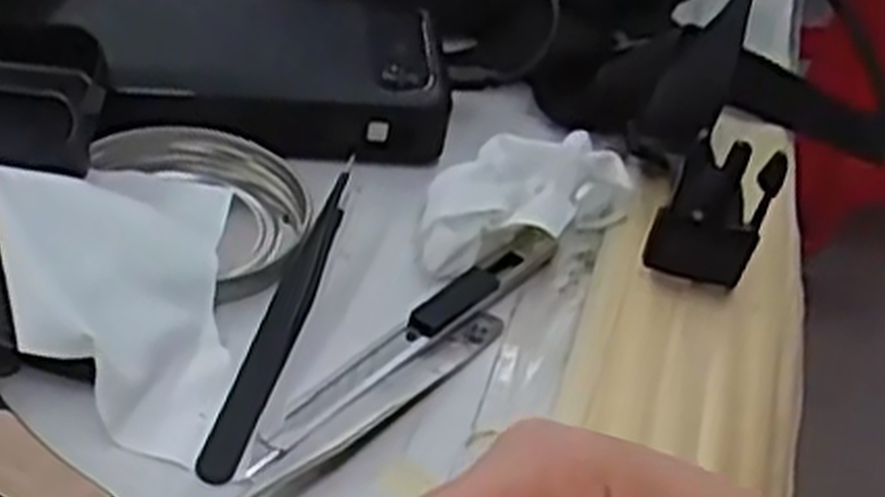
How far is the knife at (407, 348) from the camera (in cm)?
34.0
